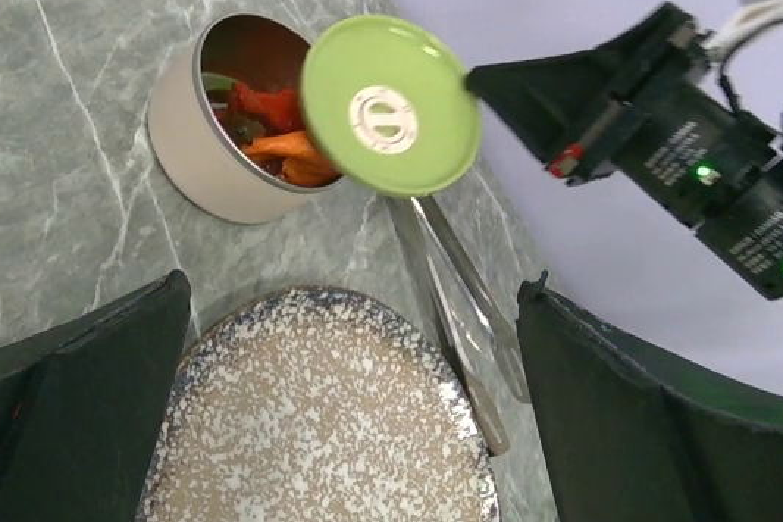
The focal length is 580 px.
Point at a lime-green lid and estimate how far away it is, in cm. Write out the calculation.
Position in the image: (391, 112)
Edge pixels: (321, 37), (459, 175)
Span in pixels = √((459 − 321)² + (175 − 37)²) = 195 px
Physical span ≈ 11.1 cm
Depth = focal length × physical span ÷ span in pixels = 580 × 11.1 ÷ 195 = 33.0 cm
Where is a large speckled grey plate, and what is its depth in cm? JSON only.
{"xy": [322, 446], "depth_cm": 33.6}
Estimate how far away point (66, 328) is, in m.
0.106
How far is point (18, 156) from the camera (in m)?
0.278
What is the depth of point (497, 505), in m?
0.407
